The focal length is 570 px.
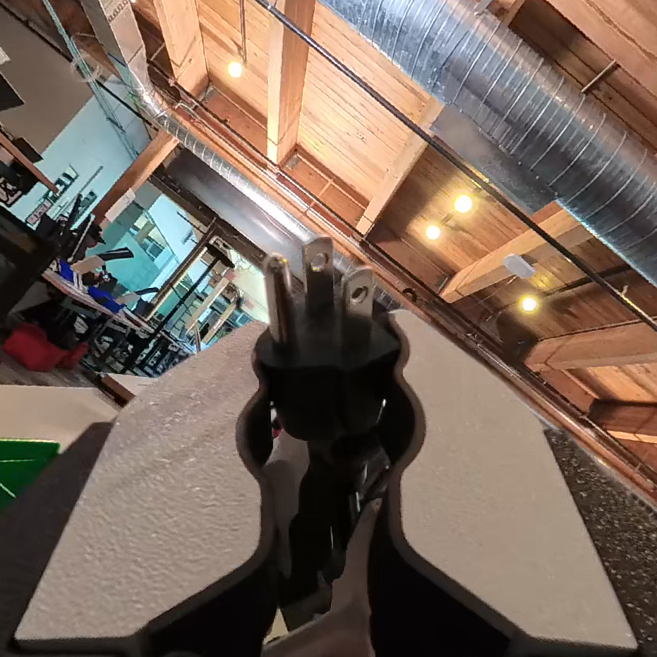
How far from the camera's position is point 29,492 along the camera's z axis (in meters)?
0.079

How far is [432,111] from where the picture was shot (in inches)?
145.87

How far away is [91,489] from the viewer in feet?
0.262

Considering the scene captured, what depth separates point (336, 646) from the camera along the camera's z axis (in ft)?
0.453

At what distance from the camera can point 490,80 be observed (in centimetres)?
248.6

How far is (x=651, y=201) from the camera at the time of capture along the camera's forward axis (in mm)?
2494

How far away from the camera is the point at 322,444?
0.127 m

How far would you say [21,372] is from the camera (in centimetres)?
430.0

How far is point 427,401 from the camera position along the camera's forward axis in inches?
3.89
